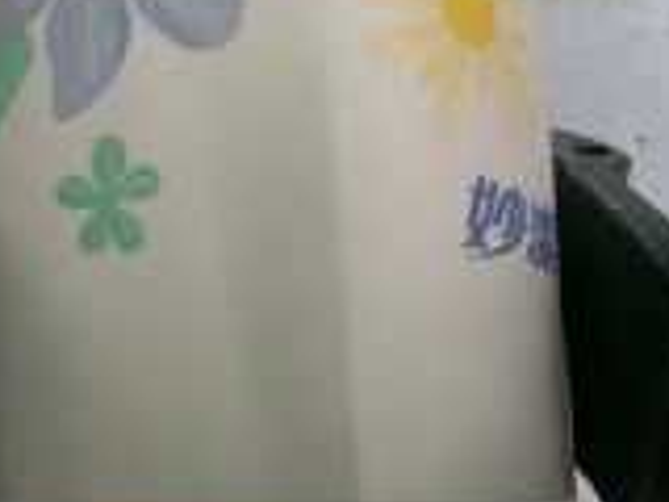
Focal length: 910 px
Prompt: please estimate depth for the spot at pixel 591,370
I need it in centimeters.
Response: Approximately 8.9 cm

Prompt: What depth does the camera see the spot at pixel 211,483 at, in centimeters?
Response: Approximately 6.9 cm

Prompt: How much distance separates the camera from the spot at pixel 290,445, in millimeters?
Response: Approximately 70 mm

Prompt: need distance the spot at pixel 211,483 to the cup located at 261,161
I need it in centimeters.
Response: Approximately 2.5 cm

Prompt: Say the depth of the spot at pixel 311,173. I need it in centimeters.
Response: Approximately 6.9 cm

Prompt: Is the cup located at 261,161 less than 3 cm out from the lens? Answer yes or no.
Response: No

